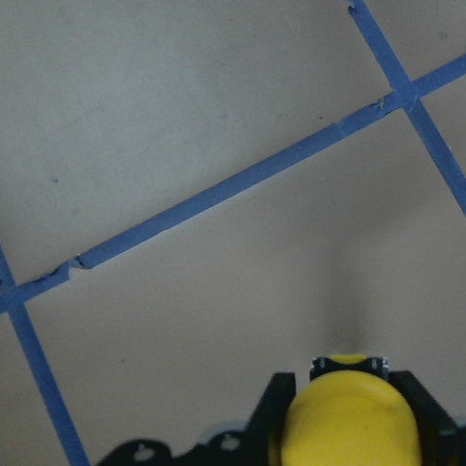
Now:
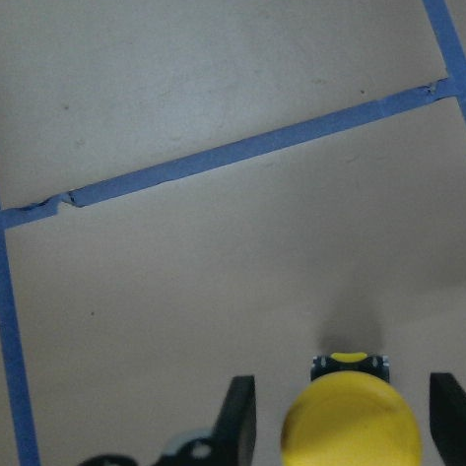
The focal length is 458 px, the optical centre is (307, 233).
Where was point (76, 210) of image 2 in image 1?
[86, 272]
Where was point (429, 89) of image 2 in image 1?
[378, 105]
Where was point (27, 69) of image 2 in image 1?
[9, 151]
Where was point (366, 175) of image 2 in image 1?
[338, 192]
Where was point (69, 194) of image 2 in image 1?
[77, 259]
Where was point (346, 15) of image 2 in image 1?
[292, 51]
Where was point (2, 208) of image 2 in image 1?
[17, 284]
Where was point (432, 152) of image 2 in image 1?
[391, 160]
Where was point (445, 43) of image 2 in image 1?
[384, 62]
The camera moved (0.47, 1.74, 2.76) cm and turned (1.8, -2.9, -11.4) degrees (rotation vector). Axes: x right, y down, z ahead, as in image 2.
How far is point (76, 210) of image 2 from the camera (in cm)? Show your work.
In image 1: (86, 272)
Lens distortion: small
Without the rotation = (86, 272) rotated by (-1.8, 2.9, 11.4) degrees = (109, 244)
Shift in y = 244 - 210 = 34 px
Pixels from centre = 244 - 233 = 11 px
Depth = (focal length * move down - pixels from centre * move ahead) / shift = (458 * 1.74 - 11 * 2.76) / 34 = (796.92 - 30.36) / 34 = 766.56 / 34 = 22.5 cm
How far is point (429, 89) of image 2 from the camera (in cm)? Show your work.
In image 1: (378, 105)
Lens distortion: small
Without the rotation = (378, 105) rotated by (-1.8, 2.9, 11.4) degrees = (424, 138)
Shift in y = 138 - 89 = 49 px
Pixels from centre = 138 - 233 = -95 px
Depth = (focal length * move down - pixels from centre * move ahead) / shift = (458 * 1.74 - (-95) * 2.76) / 49 = (796.92 - (-262.2)) / 49 = 1059.12 / 49 = 21.6 cm
